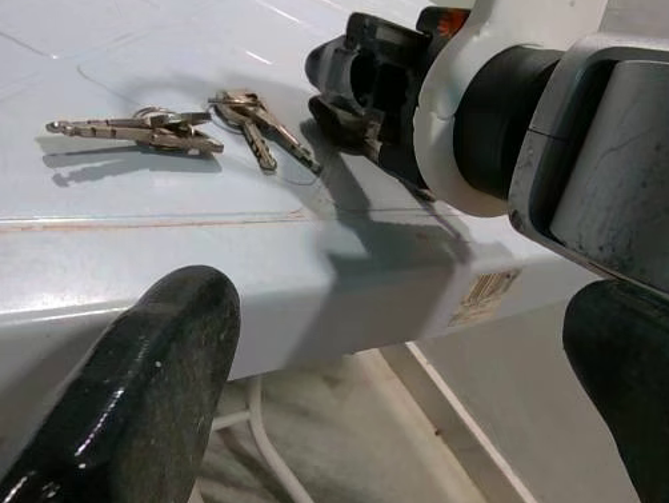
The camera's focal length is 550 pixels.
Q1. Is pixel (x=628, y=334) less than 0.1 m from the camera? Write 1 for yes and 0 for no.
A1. 1

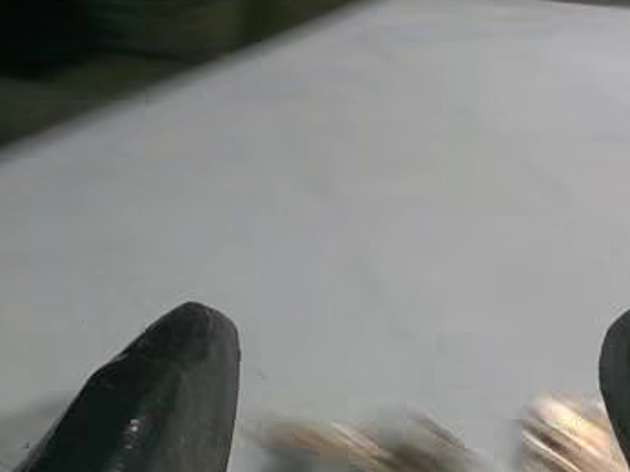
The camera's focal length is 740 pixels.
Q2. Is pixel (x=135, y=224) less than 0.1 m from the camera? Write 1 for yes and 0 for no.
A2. 0

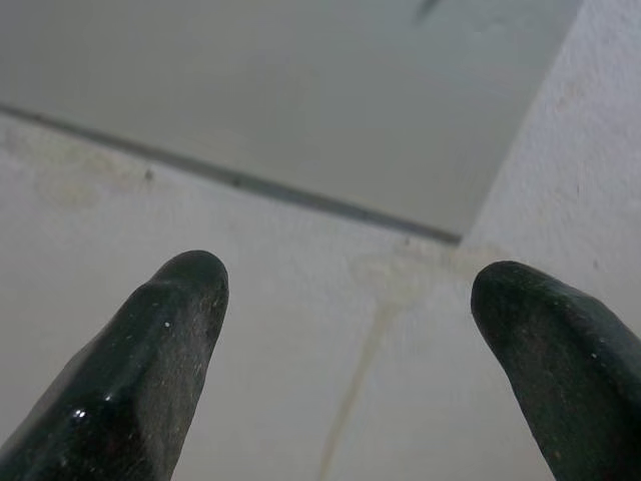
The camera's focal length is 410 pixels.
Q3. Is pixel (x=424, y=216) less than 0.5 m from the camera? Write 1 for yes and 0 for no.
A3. 1

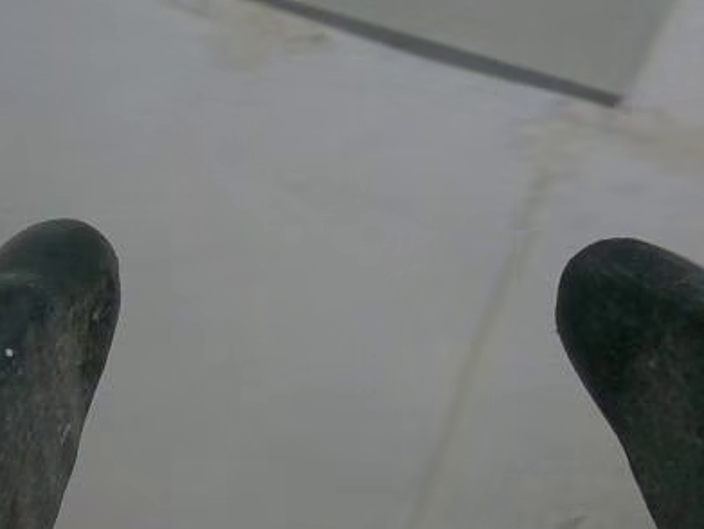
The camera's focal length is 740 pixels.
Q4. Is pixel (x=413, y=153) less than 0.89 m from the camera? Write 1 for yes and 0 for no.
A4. 1

